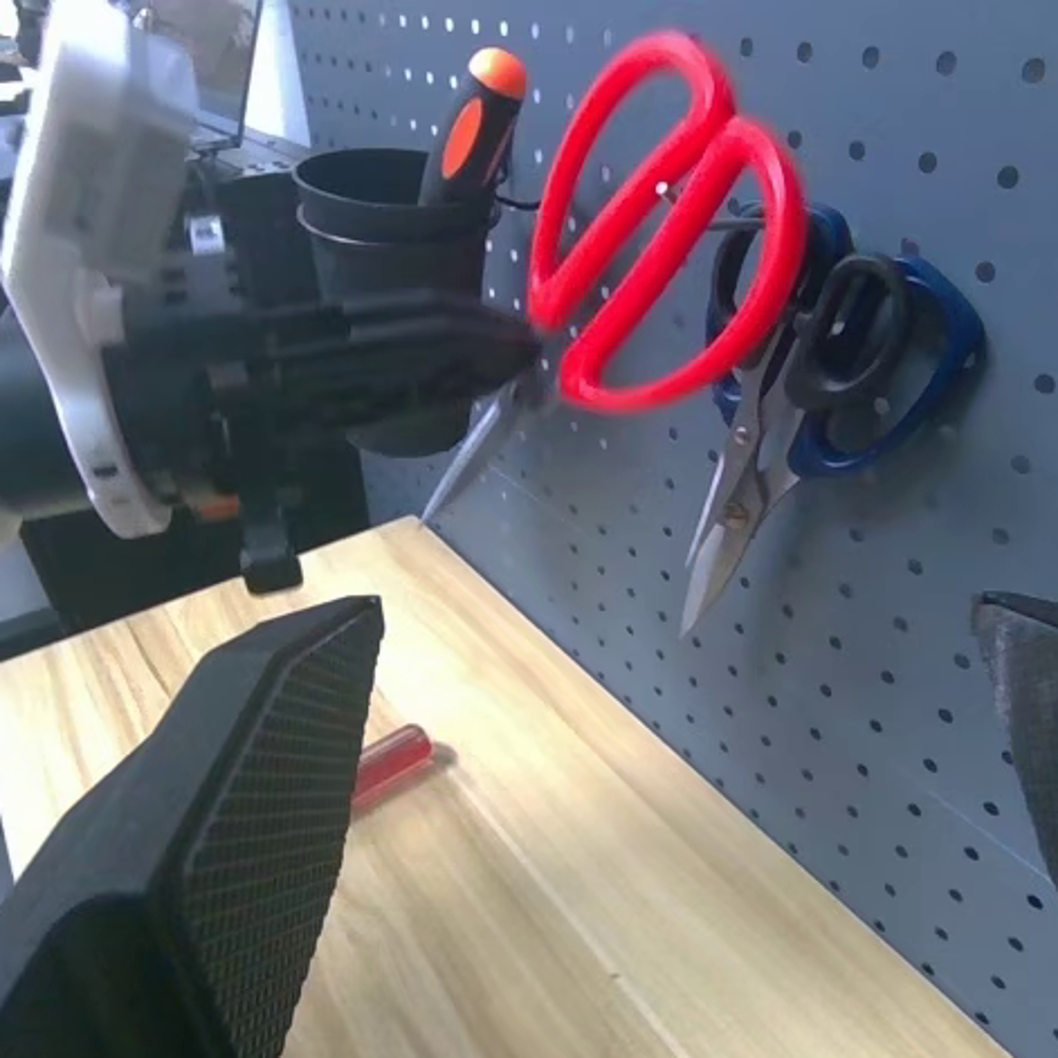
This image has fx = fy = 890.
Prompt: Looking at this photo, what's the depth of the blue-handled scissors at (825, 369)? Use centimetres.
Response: 26.2 centimeters

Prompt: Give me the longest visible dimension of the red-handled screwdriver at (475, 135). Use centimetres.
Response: 6.0 centimeters

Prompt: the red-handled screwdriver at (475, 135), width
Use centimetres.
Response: 2.7 centimeters

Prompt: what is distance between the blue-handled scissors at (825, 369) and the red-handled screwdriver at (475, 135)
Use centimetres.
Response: 18.0 centimeters

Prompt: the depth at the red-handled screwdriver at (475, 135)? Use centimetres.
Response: 34.8 centimeters

